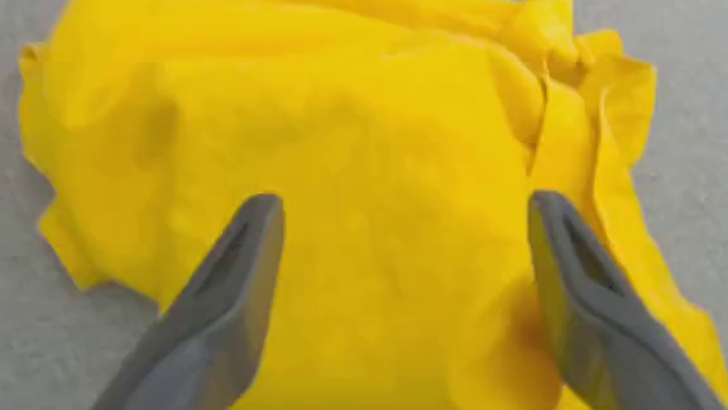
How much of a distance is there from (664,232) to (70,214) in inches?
8.29

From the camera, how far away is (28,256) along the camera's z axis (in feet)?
0.56

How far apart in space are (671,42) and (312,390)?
0.26m

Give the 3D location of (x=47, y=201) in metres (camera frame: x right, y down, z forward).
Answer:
(-0.091, -0.001, 0.180)

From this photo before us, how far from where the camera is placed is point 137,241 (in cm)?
16.8

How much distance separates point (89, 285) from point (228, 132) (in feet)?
0.19

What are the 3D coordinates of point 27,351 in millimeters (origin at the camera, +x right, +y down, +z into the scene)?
(-86, 37, 162)

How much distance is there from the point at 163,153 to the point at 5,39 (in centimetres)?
8.0

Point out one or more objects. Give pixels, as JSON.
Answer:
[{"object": "garment", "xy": [333, 106]}]

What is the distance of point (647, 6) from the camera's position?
31.5 centimetres

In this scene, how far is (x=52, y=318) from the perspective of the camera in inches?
6.57

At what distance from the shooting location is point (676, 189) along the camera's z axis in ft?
0.84

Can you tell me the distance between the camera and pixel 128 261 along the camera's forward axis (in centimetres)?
16.6

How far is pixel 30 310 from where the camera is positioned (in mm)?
166

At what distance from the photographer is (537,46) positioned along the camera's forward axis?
0.24 meters
